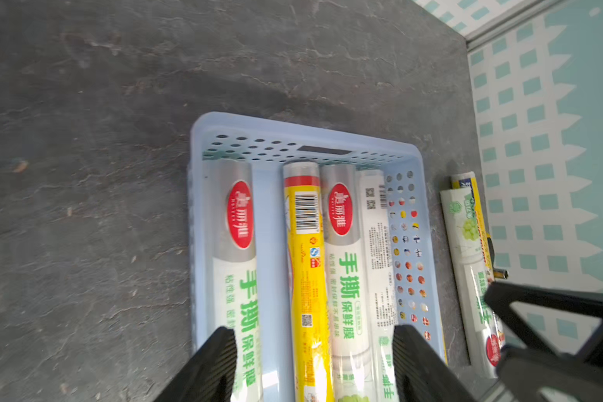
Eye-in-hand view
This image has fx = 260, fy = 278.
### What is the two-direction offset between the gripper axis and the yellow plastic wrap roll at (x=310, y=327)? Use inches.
right by 0.1 in, down by 5.2 in

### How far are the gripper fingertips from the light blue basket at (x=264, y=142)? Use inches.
roughly 6.0 in

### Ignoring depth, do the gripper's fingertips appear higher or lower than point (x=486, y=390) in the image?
higher

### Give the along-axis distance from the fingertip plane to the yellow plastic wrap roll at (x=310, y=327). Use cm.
roughly 10.9 cm

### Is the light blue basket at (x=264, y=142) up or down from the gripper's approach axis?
up

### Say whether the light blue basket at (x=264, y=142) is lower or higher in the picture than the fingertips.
higher

